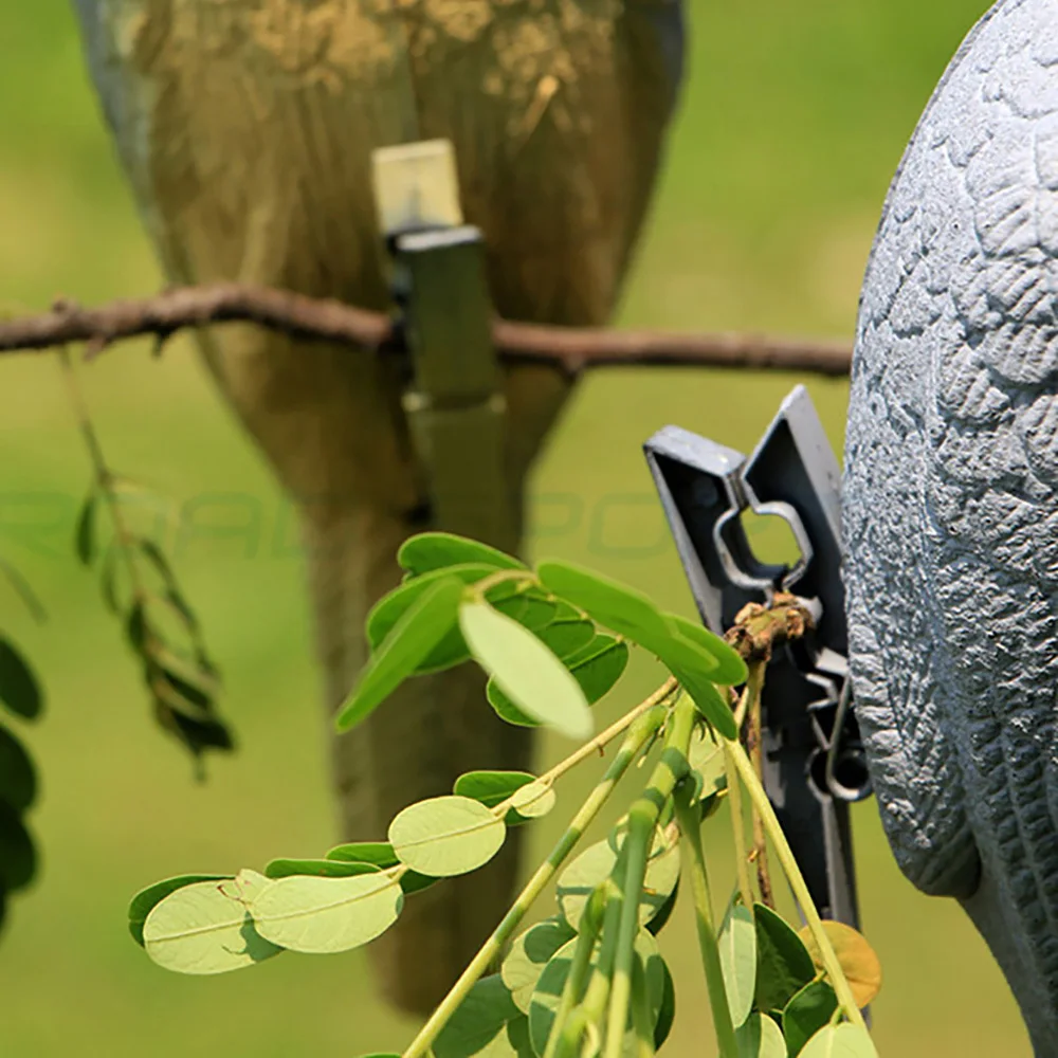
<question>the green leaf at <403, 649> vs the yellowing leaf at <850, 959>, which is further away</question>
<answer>The more distant is the yellowing leaf.</answer>
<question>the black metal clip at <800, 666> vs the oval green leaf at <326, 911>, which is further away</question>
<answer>The more distant is the black metal clip.</answer>
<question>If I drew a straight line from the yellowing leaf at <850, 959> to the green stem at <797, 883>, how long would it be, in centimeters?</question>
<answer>The distance is about 3.9 centimeters.</answer>
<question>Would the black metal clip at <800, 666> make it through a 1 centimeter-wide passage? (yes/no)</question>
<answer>no</answer>
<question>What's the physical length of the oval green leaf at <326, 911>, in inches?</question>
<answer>Roughly 0.9 inches.</answer>
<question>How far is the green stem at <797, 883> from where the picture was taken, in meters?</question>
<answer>Estimated at 0.359 meters.</answer>
